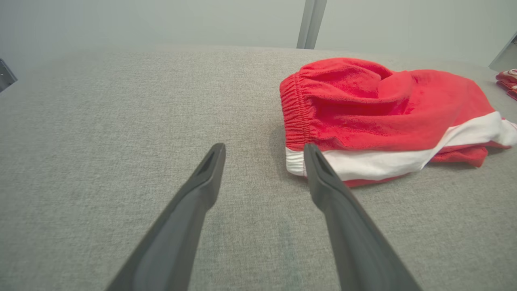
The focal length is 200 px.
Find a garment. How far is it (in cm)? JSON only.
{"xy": [384, 112], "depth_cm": 15.6}
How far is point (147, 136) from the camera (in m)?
0.18
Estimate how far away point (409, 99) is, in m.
0.17
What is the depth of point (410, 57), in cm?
43.1
